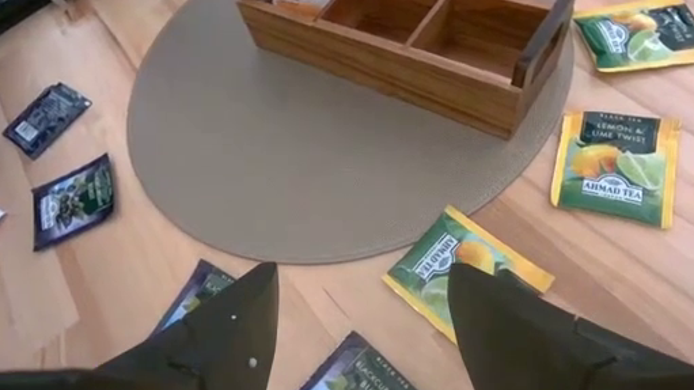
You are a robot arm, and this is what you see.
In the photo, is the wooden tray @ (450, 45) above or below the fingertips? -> above
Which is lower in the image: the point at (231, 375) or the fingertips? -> the point at (231, 375)
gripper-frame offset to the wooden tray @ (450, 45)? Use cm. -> 8.4 cm right, 5.3 cm up, 27.1 cm forward
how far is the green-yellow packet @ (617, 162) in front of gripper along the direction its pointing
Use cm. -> 17.1 cm
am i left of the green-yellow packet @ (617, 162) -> yep
